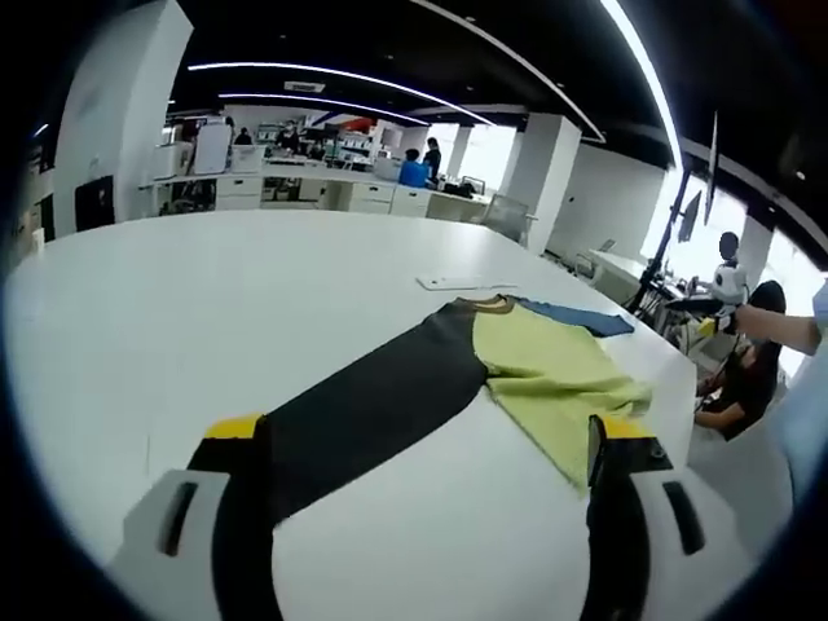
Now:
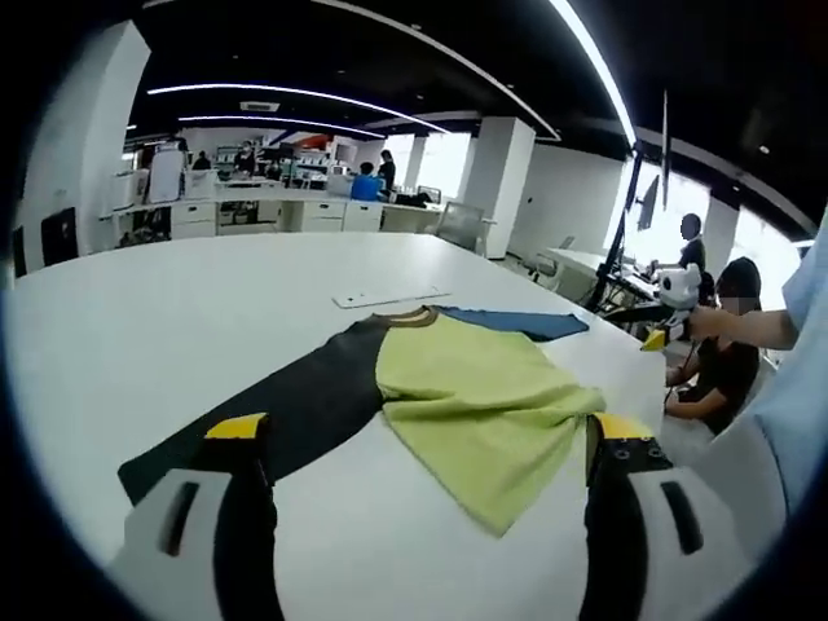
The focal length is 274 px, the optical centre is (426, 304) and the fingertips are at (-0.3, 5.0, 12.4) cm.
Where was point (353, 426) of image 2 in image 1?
[467, 397]
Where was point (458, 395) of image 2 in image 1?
[547, 375]
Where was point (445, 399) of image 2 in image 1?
[537, 377]
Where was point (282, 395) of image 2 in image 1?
[395, 368]
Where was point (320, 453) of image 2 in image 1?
[439, 422]
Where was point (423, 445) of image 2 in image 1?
[523, 415]
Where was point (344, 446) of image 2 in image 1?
[460, 415]
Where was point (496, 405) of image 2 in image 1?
[575, 386]
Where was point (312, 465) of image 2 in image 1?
[434, 432]
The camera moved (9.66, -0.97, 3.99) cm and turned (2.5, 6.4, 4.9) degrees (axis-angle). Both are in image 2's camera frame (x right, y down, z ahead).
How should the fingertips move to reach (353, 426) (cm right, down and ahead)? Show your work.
In image 1: (467, 397)
Lens distortion: too large to triangulate
Estimated depth ≈ 25.7 cm
Right of the camera ≈ -7.6 cm
Down from the camera ≈ 12.7 cm
From the fingertips = (right, down, depth) - fingertips = (-7.6, 12.7, 25.7) - (-0.3, 5.0, 12.4) = (-7.3, 7.7, 13.3) cm
Would closing now pinch that exact spot? no
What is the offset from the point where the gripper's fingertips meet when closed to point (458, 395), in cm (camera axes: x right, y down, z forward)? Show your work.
In image 1: (547, 375)
Lens distortion: too large to triangulate
Estimated depth ≈ 31.9 cm
Right of the camera ≈ 3.9 cm
Down from the camera ≈ 11.1 cm
From the fingertips = (right, down, depth) - fingertips = (3.9, 11.1, 31.9) - (-0.3, 5.0, 12.4) = (4.2, 6.1, 19.5) cm
Would closing now pinch that exact spot? no
